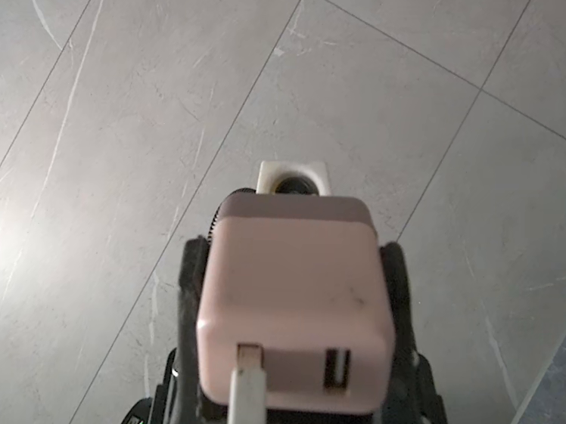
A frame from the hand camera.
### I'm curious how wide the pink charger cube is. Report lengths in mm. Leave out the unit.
38

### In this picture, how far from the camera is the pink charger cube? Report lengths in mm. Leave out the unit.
104

